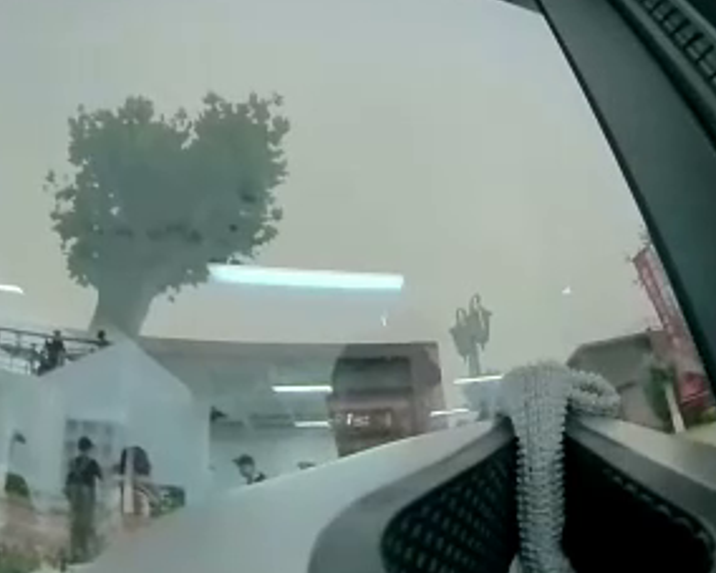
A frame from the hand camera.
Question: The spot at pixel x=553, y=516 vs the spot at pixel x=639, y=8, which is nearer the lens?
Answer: spot at pixel x=553, y=516

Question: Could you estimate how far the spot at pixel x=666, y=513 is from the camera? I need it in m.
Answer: 0.050

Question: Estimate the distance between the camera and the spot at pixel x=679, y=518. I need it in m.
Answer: 0.047

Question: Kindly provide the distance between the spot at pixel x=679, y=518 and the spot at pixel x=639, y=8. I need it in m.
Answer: 0.267

